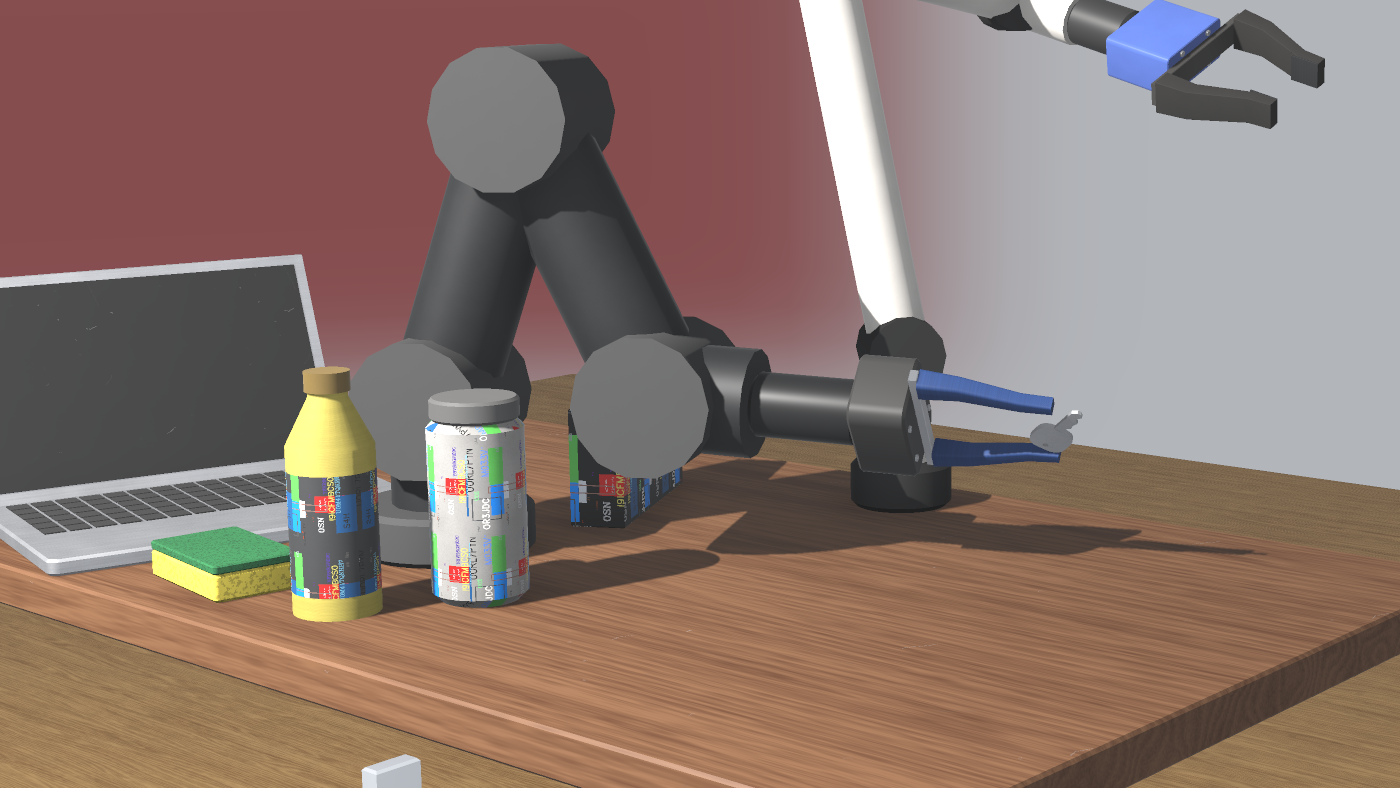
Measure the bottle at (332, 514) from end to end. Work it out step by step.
Real size ≈ 16.3 cm
Edges: (325, 367), (338, 620)
Apparent size = √((338 − 325)² + (620 − 367)²) = 253 px
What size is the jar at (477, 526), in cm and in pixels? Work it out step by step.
Real size ≈ 14.2 cm
Edges: (473, 389), (480, 607)
Apparent size = √((480 − 473)² + (607 − 389)²) = 218 px
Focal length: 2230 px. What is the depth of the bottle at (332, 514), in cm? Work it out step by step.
Depth = focal length × real size ÷ apparent size = 2230 × 16.3 ÷ 253 = 143.7 cm
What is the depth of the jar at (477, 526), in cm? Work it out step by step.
Depth = focal length × real size ÷ apparent size = 2230 × 14.2 ÷ 218 = 145.3 cm
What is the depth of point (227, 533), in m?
1.569
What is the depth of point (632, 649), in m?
1.356
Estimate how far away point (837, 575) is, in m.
1.521
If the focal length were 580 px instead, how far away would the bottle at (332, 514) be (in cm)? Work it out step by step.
Depth = focal length × real size ÷ apparent size = 580 × 16.3 ÷ 253 = 37.4 cm
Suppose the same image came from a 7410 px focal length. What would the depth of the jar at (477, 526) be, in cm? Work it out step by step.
Depth = focal length × real size ÷ apparent size = 7410 × 14.2 ÷ 218 = 482.7 cm
